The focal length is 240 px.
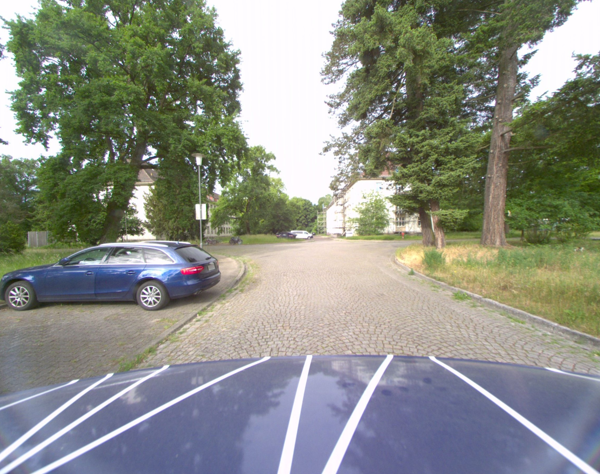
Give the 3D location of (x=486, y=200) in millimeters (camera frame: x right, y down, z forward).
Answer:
(9735, -1884, 12040)

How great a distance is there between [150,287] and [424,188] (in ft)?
40.3

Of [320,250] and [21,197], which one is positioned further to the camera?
[21,197]

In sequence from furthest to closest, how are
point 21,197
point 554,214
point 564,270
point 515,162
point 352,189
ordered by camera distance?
point 21,197
point 352,189
point 515,162
point 554,214
point 564,270

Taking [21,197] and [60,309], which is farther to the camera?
[21,197]

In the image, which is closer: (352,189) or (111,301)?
(111,301)

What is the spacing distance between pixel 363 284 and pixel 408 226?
4422 cm

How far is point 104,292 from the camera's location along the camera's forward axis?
5106 mm

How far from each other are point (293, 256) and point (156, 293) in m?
11.4

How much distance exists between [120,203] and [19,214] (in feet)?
236

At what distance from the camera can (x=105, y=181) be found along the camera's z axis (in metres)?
17.0

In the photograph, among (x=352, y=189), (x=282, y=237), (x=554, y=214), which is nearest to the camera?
(x=554, y=214)

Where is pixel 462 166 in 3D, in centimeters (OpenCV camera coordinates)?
(783, -339, 1111)

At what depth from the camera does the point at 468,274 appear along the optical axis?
694 centimetres

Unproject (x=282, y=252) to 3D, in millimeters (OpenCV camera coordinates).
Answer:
(-1458, 1266, 20027)

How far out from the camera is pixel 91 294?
512 centimetres

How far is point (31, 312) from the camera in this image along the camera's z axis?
17.5 ft

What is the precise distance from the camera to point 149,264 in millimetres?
5316

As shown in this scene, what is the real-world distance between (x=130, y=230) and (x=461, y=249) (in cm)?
4318

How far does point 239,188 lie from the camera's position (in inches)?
2091

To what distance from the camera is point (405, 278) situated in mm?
8503

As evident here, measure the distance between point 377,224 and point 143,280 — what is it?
38.5m

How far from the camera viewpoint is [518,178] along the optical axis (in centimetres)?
1459
